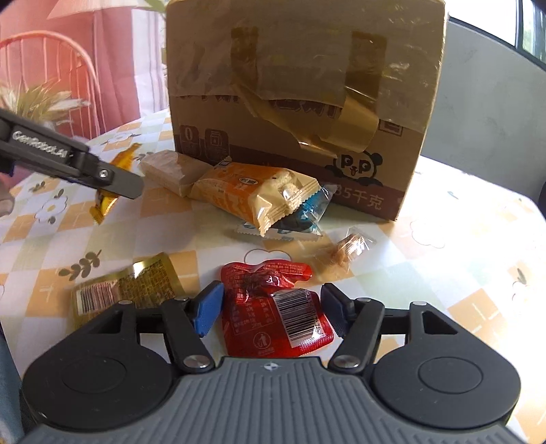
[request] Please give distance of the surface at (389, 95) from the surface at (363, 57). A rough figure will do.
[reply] around 0.04 metres
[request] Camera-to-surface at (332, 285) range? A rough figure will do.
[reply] around 0.12 metres
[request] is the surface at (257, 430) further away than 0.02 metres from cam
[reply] yes
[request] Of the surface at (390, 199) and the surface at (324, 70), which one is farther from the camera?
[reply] the surface at (390, 199)
